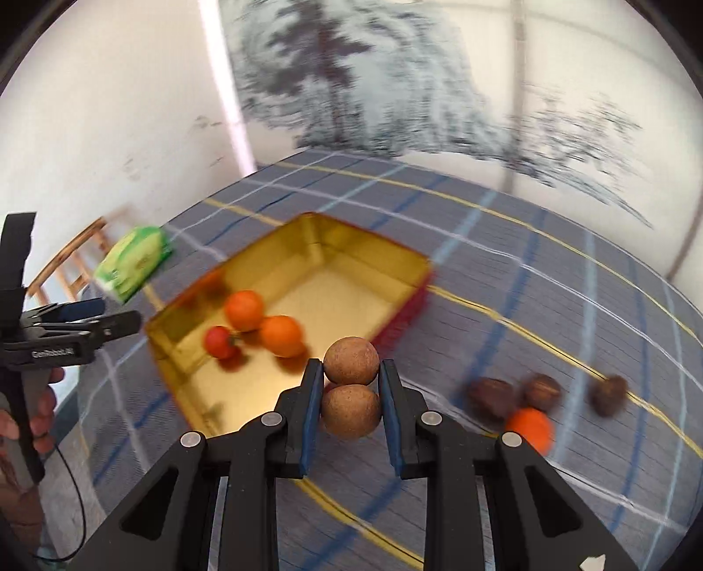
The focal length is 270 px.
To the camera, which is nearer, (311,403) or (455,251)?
(311,403)

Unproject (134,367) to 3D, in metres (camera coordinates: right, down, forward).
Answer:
(-0.246, 0.080, 0.228)

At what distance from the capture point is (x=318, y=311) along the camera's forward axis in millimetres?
266

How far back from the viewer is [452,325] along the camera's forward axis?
23.9 centimetres

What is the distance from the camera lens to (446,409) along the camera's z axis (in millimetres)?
184

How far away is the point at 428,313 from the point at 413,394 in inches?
6.74

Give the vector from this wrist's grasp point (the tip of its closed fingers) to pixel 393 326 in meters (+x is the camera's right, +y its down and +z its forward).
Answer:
(0.032, -0.015, 0.075)

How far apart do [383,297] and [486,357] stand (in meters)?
0.117

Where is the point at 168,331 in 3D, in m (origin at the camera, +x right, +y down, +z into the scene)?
(-0.187, 0.035, 0.233)

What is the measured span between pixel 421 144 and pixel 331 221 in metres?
0.461

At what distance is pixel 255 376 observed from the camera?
22.1 cm

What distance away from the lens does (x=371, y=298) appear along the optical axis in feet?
0.891

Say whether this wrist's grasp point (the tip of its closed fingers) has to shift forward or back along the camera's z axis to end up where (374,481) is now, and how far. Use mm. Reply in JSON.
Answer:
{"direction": "forward", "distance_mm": 24}

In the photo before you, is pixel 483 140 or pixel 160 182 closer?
pixel 483 140

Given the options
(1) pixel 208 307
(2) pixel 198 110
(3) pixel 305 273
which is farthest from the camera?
(2) pixel 198 110

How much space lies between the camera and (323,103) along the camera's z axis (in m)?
0.641

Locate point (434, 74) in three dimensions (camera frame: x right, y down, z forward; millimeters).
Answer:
(192, -507, 432)

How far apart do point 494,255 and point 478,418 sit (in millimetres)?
213

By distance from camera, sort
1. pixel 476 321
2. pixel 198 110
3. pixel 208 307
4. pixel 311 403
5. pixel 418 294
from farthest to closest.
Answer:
pixel 198 110, pixel 208 307, pixel 476 321, pixel 418 294, pixel 311 403

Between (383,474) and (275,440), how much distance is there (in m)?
0.125

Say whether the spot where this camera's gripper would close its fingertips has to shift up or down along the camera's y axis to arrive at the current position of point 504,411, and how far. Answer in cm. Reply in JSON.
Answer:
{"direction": "down", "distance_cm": 4.3}

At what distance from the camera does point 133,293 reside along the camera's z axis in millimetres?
325

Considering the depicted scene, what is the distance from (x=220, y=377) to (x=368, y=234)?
20.2 centimetres

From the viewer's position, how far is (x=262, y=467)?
0.187 feet

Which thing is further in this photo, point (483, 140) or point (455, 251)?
point (483, 140)

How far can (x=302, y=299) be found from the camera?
28.0 centimetres

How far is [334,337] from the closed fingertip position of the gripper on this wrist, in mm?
116
